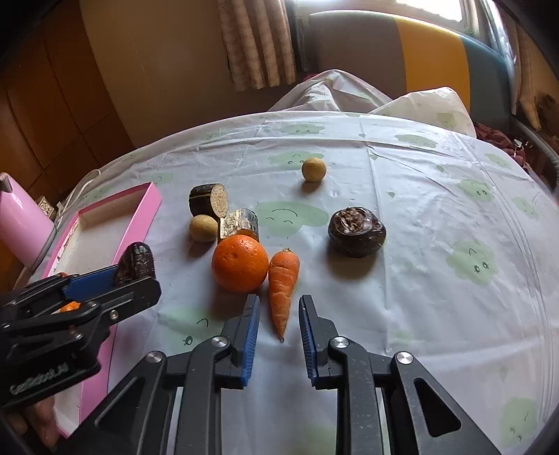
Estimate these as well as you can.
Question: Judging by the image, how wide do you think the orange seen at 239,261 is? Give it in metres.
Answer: about 0.037 m

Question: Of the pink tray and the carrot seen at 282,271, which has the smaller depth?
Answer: the carrot

